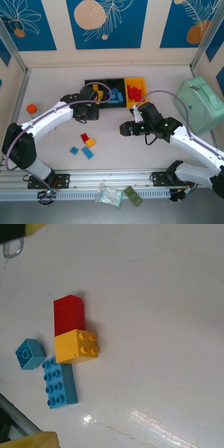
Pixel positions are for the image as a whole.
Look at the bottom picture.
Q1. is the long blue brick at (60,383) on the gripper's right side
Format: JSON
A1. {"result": false}

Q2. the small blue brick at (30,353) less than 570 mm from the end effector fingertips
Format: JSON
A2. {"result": true}

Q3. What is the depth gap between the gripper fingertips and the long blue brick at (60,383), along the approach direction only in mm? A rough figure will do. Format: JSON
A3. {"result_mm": 186}

